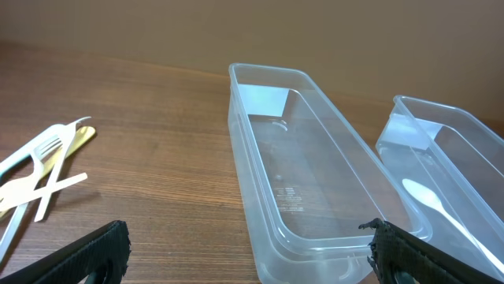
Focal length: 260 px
Depth-wise, along the approach, the white plastic utensil located at [67, 132] lies in front of the fingers by 9.0 inches.
The Euclidean distance from the gripper fingertips to the white spoon located at [422, 193] is 15.0 inches.
To be in line with the white plastic utensil located at [67, 132], the fingertips should slide 9.4 inches left.
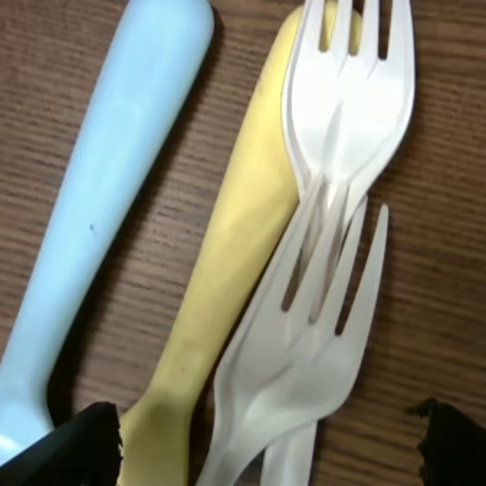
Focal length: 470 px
Depth-wise, along the approach, the white plastic utensil located at [289, 367] lies in front of the fingers by 0.6 inches.
The Euclidean distance from the gripper fingertips to the thin white utensil located at [350, 92] is 2.9 inches.
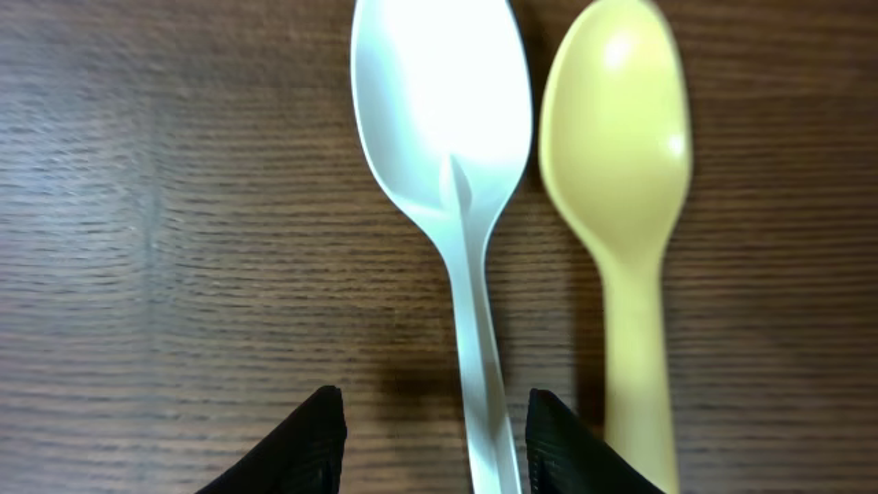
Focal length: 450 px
Depth-wise, along the approach, the white plastic utensil located at [441, 83] lies in front of the fingers by 1.0 inches.
The Euclidean distance from the gripper fingertips to the yellow handle is 1.8 inches.
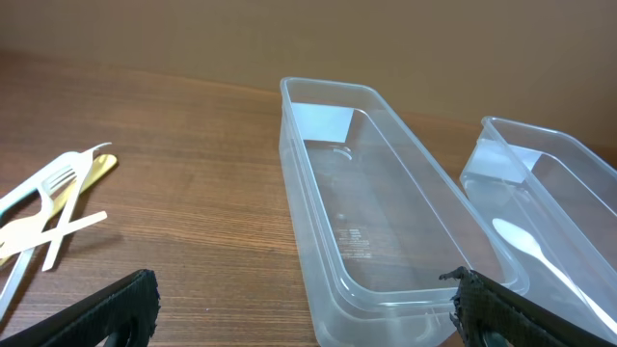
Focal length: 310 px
Depth-wise, along the approach, the white plastic utensil located at [515, 234] lies in front of the fingers by 9.4 inches.
